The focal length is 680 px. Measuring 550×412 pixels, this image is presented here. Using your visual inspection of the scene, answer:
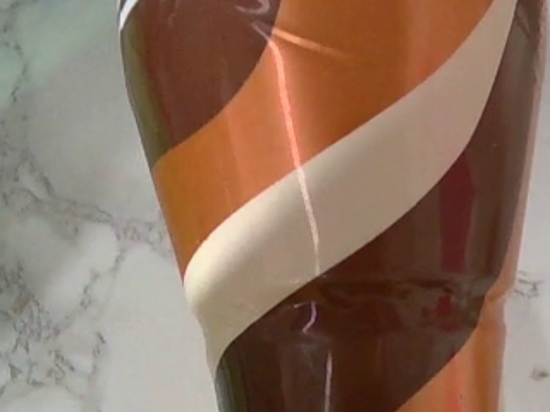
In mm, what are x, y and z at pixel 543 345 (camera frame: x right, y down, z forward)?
(72, 38, 173)

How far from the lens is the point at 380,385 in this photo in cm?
6.5

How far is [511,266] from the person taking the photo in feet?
0.237

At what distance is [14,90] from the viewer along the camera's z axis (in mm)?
241

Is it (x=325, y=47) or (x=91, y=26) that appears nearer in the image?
(x=325, y=47)

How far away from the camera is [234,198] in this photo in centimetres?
6.7

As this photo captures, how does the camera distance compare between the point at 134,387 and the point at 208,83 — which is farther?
the point at 134,387

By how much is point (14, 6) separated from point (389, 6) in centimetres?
23.4

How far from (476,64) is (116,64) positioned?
7.73 inches

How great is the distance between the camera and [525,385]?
168 millimetres

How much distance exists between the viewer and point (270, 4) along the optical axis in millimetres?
64

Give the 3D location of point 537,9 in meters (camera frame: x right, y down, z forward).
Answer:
(0.029, -0.022, 0.071)

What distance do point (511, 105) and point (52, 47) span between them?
8.42 inches

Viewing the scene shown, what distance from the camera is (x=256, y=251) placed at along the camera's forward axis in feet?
0.218

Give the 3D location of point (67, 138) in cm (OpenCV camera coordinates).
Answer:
(-6.5, -2.2, 22.7)

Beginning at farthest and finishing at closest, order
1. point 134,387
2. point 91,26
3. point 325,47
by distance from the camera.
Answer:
point 91,26 > point 134,387 > point 325,47

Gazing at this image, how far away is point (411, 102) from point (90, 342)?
14.7cm

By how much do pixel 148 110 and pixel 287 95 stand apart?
0.059 feet

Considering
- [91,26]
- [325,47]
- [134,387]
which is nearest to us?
[325,47]

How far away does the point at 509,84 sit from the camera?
0.068 meters

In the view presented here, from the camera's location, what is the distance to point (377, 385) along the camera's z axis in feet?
0.213
